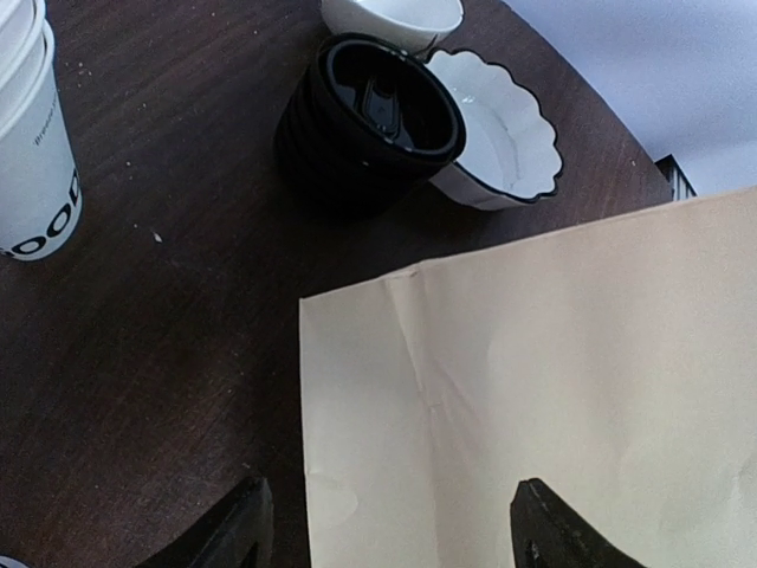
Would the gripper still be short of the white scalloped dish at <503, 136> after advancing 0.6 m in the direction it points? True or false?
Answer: False.
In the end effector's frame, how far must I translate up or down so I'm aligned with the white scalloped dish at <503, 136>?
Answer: 0.082 m up.
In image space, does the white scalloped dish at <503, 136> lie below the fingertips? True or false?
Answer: False.
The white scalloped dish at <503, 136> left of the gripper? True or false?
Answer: False.
